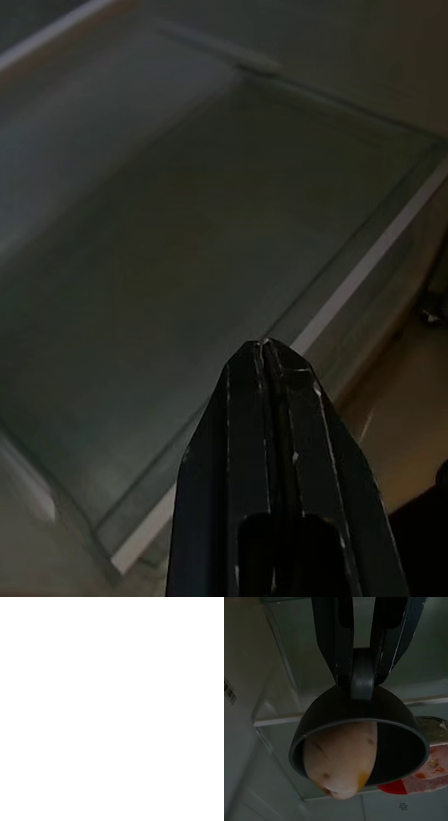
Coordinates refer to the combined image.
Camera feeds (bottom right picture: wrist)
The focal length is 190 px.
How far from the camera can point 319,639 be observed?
0.233 ft

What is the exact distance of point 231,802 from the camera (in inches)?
7.26

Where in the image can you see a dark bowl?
(398,737)

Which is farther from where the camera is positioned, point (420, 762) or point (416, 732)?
point (420, 762)

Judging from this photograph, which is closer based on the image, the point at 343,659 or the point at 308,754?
the point at 343,659

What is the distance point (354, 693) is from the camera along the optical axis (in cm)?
8.2

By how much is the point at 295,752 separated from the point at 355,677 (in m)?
0.062

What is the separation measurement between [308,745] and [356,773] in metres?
0.033

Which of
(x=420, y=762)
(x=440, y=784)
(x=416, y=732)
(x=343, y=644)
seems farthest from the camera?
(x=440, y=784)

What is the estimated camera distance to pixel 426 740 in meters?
0.101

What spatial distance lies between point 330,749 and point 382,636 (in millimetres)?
64

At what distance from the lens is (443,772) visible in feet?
0.798

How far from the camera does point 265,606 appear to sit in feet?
1.089

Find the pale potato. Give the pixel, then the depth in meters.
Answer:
[340, 763], 0.101 meters

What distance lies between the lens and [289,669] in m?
0.423

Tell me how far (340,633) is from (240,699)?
0.644 feet

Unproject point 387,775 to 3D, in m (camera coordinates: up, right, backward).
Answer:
(-0.054, 0.041, -0.146)

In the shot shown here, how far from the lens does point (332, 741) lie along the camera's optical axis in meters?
0.103

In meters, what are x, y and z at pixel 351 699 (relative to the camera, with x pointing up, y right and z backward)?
(0.004, 0.007, -0.089)
